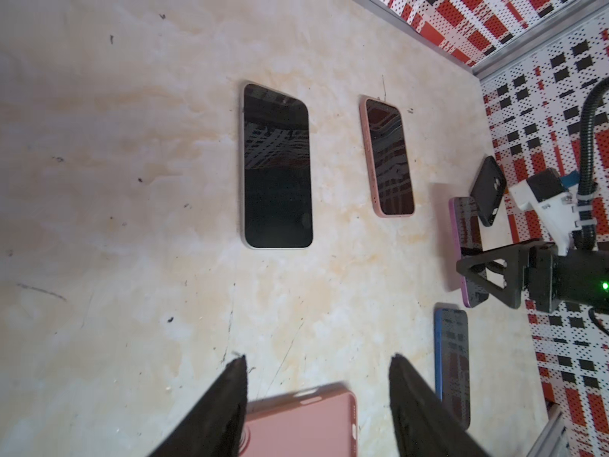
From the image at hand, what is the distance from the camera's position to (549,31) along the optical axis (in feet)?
1.590

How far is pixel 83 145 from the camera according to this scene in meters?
0.181

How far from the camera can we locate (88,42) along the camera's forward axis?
19.1 cm

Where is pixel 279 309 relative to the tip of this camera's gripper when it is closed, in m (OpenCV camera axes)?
(-0.026, 0.018, 0.140)

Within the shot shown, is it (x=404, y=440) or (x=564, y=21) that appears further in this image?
(x=564, y=21)

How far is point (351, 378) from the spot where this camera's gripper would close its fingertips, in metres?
0.198

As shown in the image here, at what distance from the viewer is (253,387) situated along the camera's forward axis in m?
0.213

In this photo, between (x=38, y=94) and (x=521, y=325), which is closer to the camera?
(x=38, y=94)

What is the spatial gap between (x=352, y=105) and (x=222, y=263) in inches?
9.69

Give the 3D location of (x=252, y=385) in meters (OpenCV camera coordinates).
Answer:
(-0.041, 0.119, 0.213)

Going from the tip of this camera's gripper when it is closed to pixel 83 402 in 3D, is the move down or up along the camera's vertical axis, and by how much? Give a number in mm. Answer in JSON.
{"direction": "down", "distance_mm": 47}

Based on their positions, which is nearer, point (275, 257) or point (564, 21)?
point (275, 257)

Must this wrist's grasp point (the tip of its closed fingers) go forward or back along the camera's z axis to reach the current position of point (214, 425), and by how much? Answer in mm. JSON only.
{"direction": "back", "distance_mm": 27}

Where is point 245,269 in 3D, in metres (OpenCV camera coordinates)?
(-0.050, 0.033, 0.224)

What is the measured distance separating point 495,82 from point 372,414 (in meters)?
0.710

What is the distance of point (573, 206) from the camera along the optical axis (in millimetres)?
265

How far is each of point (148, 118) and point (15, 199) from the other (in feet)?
0.298

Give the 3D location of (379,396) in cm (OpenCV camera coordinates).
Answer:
(8.2, 17.1, 27.9)

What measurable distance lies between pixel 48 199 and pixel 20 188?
1.3 centimetres

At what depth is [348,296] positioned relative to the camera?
27.7 centimetres

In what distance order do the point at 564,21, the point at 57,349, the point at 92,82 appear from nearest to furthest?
1. the point at 57,349
2. the point at 92,82
3. the point at 564,21

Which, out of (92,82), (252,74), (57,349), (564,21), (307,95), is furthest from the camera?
(564,21)

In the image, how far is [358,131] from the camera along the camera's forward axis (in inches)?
12.93

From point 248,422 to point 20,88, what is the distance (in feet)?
0.855

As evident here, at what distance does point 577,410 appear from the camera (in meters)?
0.503

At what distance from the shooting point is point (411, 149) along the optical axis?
0.384 m
